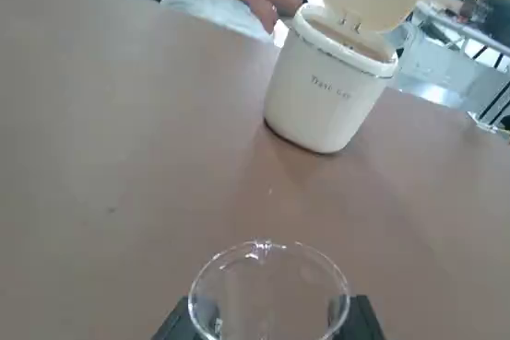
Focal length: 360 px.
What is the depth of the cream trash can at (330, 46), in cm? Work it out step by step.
True size ~ 12.1 cm
Edge pixels: (289, 31), (394, 71)
Apparent size = sqrt((394 - 289)**2 + (71 - 31)**2) = 112 px
Depth = focal length * true size / apparent size = 360 * 12.1 / 112 = 38.9 cm
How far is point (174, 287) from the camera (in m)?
0.26
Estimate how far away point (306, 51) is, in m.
0.37
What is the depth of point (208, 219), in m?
0.31
